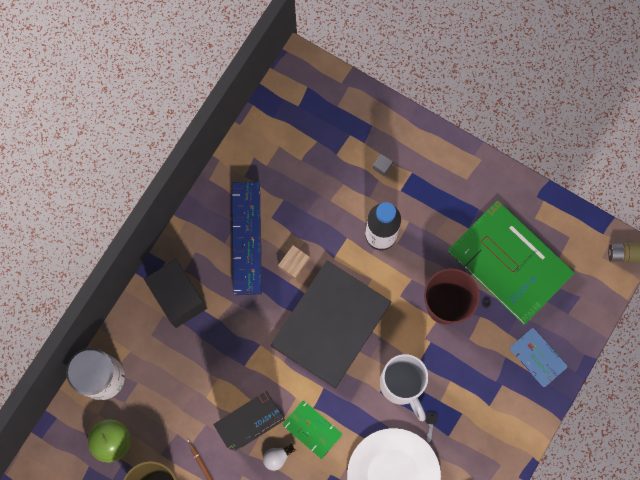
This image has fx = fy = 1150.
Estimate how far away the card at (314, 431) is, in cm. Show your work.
Real size ≈ 8.5 cm
Opposite edges: (292, 412), (331, 446)
Size in pixels = √((331 - 292)² + (446 - 412)²) = 52 px
Depth = focal length × real size / size in pixels = 1150 × 8.5 / 52 = 188.0 cm
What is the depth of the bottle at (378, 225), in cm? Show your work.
Real size ≈ 4.9 cm
Opposite edges: (367, 223), (398, 229)
Size in pixels = √((398 - 367)² + (229 - 223)²) = 32 px
Depth = focal length × real size / size in pixels = 1150 × 4.9 / 32 = 176.1 cm
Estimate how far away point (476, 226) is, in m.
1.930
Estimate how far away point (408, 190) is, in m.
1.959
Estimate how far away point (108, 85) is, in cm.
280.2
